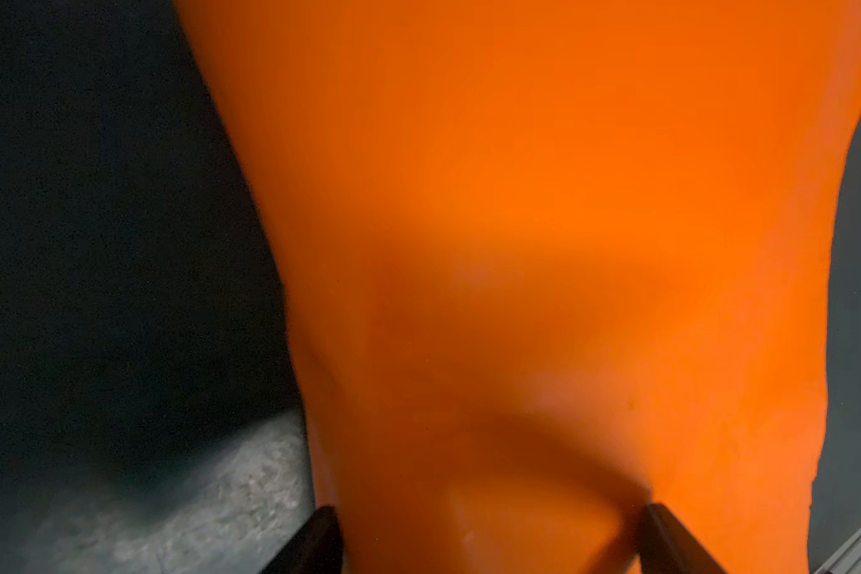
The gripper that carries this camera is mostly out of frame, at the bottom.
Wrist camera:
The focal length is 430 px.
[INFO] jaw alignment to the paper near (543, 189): Right by 0.8 cm / up by 7.4 cm
